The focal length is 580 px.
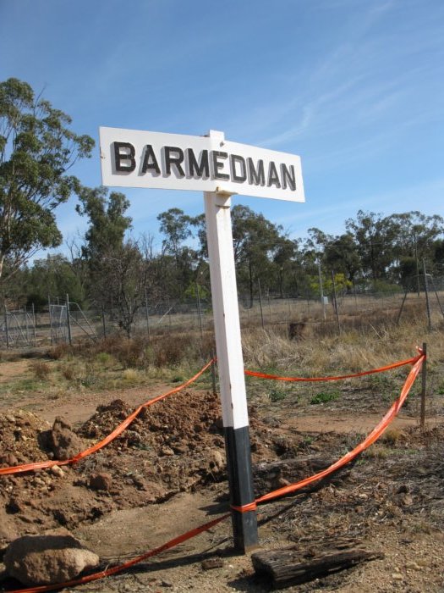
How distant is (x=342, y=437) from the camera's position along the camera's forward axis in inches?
270

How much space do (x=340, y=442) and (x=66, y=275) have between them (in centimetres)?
5114

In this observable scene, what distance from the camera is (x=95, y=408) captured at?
37.4 ft

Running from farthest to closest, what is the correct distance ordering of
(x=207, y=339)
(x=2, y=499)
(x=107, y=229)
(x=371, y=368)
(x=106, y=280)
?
1. (x=107, y=229)
2. (x=106, y=280)
3. (x=207, y=339)
4. (x=371, y=368)
5. (x=2, y=499)

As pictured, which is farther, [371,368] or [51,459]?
[371,368]

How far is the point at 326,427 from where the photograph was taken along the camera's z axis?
7.91 meters

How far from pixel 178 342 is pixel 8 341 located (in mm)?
13481

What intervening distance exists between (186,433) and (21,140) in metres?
25.7

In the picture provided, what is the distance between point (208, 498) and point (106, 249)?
86.9 ft

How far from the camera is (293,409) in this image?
951 cm

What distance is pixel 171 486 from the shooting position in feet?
19.3

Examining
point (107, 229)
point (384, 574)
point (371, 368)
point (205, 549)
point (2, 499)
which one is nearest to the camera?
point (384, 574)

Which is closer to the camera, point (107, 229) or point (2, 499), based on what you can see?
point (2, 499)

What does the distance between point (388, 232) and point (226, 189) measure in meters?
68.5

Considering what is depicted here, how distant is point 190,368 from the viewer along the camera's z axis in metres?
16.0

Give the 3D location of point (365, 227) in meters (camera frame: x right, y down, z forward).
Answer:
(17.46, -8.37, 70.69)

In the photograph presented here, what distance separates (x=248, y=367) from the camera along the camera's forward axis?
47.6ft

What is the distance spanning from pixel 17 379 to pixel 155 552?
1462cm

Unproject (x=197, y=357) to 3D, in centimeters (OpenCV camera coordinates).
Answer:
(-72, 180, 1711)

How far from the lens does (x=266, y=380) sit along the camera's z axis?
40.8ft

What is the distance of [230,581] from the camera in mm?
3623

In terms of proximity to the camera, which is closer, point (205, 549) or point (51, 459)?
point (205, 549)

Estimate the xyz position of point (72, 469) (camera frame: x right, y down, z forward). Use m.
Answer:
(-1.58, 1.83, 6.15)
